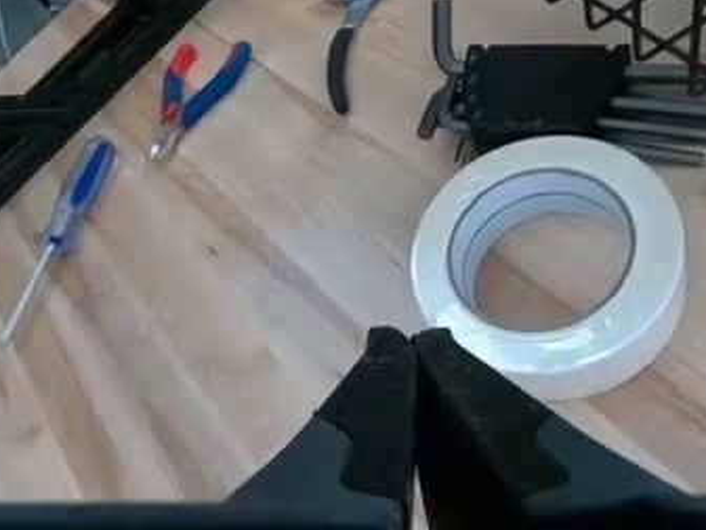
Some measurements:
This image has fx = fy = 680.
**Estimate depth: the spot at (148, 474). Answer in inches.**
That's 14.6 inches.

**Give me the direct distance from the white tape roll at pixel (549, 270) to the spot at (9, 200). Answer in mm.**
About 447 millimetres.

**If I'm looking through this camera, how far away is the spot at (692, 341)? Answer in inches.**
It's about 11.2 inches away.

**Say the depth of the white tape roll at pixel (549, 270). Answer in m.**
The camera is 0.327 metres from the white tape roll at pixel (549, 270).

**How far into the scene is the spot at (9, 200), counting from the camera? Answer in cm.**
Looks like 55.7 centimetres.

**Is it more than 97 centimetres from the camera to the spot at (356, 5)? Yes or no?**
no

